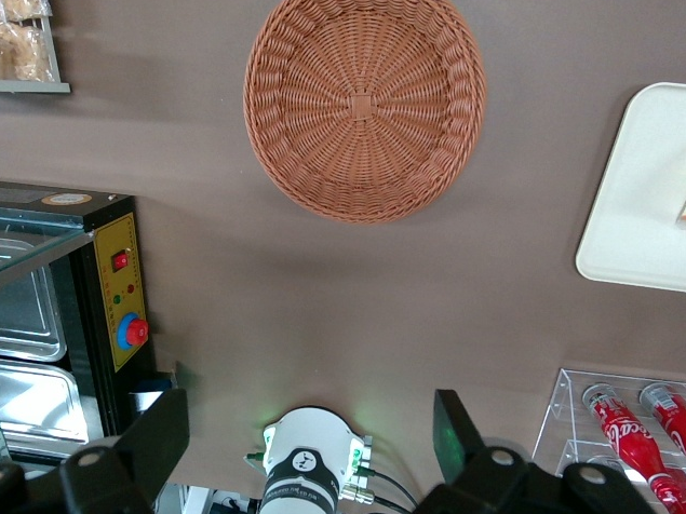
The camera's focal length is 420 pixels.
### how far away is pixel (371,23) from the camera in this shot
514 mm.

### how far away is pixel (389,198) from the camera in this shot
569 mm.

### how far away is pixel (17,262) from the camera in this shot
443 mm.

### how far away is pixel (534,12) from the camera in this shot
499 mm.

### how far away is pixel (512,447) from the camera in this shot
747 mm.

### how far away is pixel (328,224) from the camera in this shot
629 mm.

